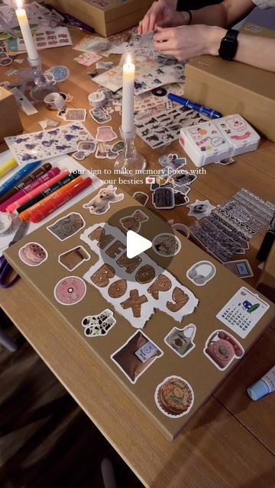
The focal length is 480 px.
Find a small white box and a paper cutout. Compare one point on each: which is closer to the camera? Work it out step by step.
Small white box: pixel (205, 143), depth ~ 85.6 cm
Paper cutout: pixel (135, 290), depth ~ 66.1 cm
Compare the depths: 66.1 < 85.6
Closer to the camera: paper cutout
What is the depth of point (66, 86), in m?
1.025
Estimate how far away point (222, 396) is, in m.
0.642
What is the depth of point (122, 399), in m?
0.640
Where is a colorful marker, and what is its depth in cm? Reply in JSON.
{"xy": [48, 199], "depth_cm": 78.8}
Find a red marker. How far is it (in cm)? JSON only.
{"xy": [59, 200], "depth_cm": 79.2}
